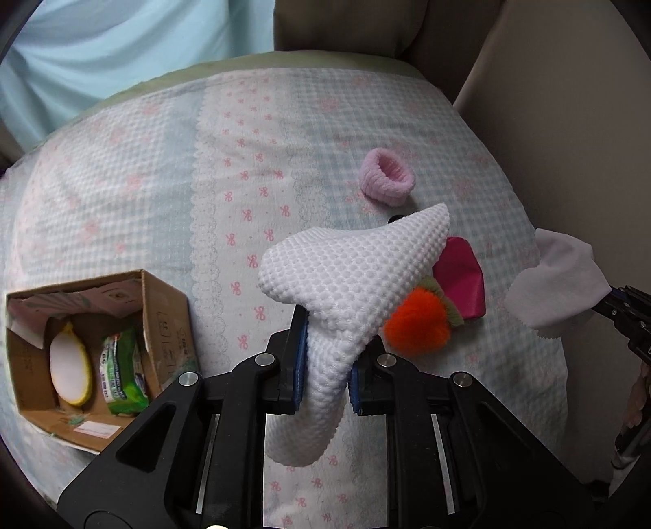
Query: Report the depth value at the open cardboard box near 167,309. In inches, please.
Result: 7.7 inches
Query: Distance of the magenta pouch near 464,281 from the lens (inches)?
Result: 9.7 inches
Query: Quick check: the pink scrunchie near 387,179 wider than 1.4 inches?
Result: Yes
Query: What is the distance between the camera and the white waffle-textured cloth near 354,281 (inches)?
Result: 3.4 inches
